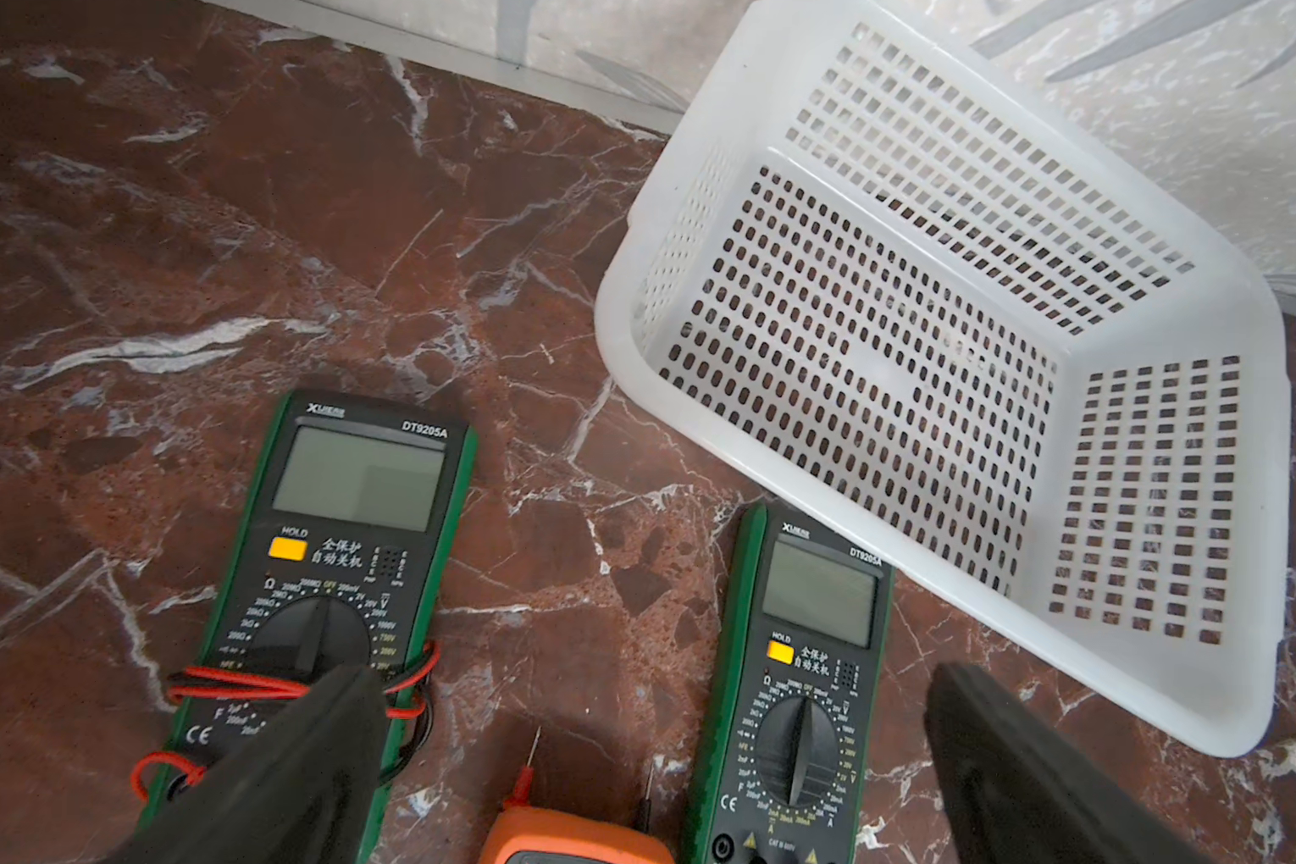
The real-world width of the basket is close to 35.8 cm.
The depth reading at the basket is 37.1 cm.
